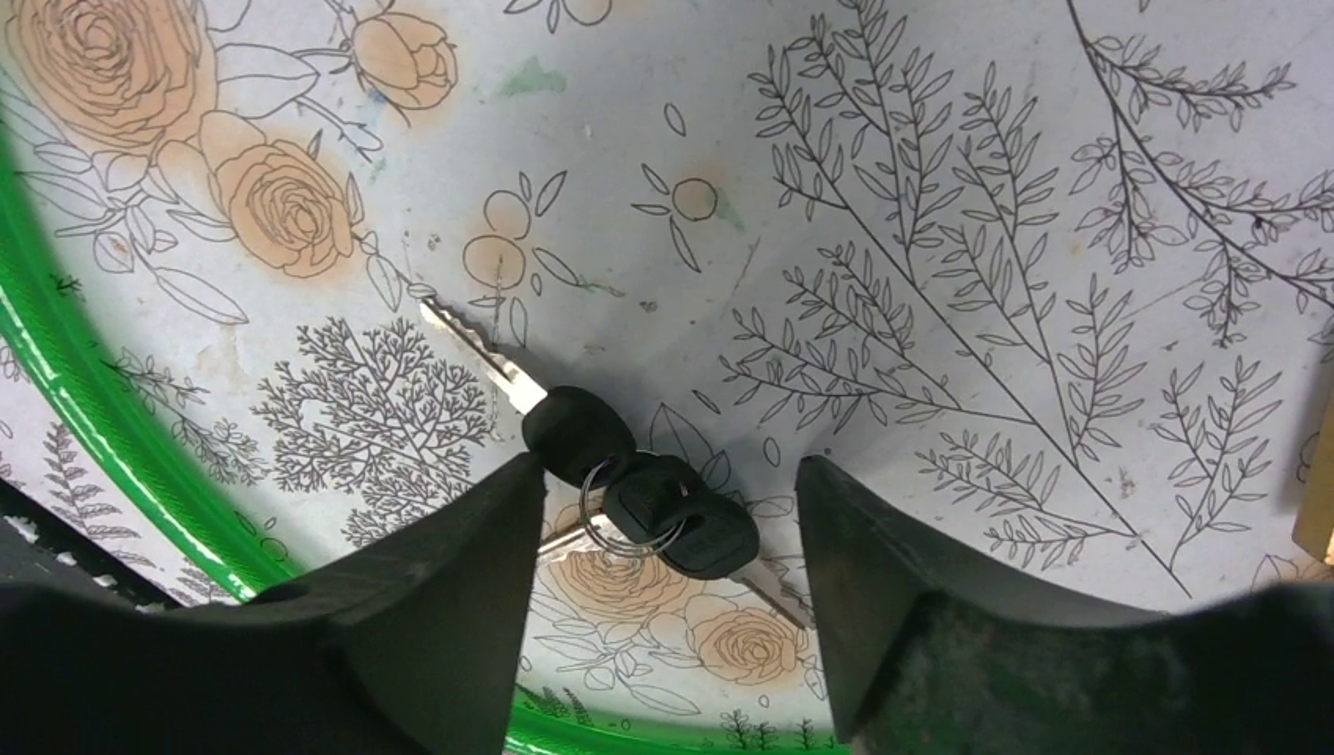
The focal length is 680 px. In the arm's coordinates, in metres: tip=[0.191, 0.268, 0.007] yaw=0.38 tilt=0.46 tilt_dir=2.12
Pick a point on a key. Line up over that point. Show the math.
Key: at (576, 433)
Going straight down, the gripper lands at: (669, 468)
Gap right in the picture ≈ -0.020 m
Gap up in the picture ≈ 0.009 m
Picture right, in the arm's axes = (cos(yaw), sin(yaw)) = (cos(0.38), sin(0.38)) = (0.929, 0.371)
Picture up, in the arm's axes = (-sin(yaw), cos(yaw)) = (-0.371, 0.929)
Move = gap right × picture right + gap up × picture up = -0.020 × (0.929, 0.371) + 0.009 × (-0.371, 0.929) = (-0.022, 0.001) m
Target = tip + move = (0.191, 0.268) + (-0.022, 0.001) = (0.169, 0.269) m
Distance to move = √((-0.022)² + 0.001²) = 0.022 m
Lined up before moving (within 0.02 m)? 0.022 ≥ 0.02, so no
